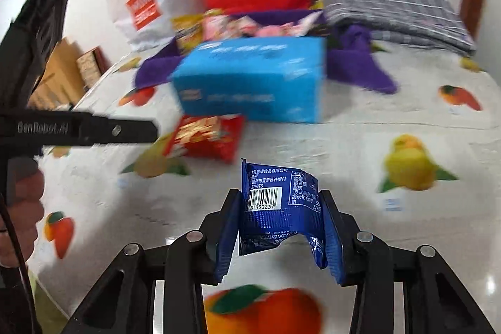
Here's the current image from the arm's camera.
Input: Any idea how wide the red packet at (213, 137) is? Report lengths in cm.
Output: about 3.8 cm
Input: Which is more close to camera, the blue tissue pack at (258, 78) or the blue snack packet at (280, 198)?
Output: the blue snack packet
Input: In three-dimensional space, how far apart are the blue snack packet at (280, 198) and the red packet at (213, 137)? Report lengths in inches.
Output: about 4.1 in
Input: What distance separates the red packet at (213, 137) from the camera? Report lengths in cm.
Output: about 18.3 cm
